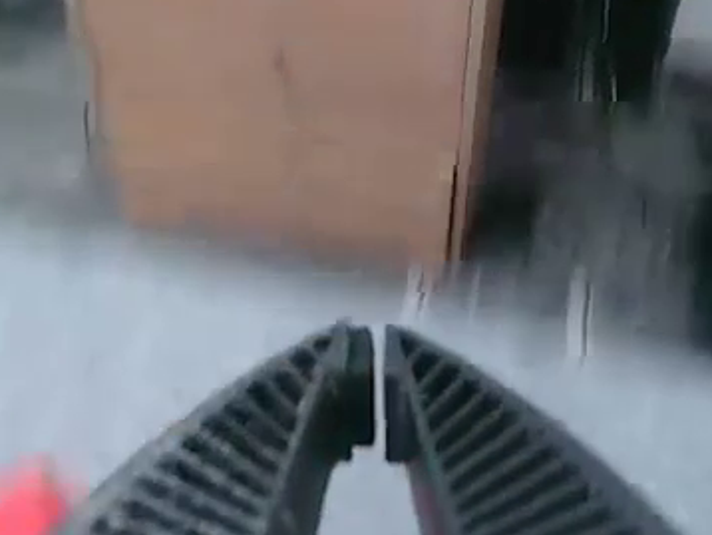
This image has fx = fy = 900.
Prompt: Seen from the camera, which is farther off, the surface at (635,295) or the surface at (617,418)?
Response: surface at (635,295)

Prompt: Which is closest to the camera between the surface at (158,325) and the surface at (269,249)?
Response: surface at (158,325)

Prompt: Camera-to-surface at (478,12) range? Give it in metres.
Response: 0.99

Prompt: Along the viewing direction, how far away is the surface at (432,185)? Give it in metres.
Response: 1.23

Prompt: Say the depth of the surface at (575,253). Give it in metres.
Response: 1.31

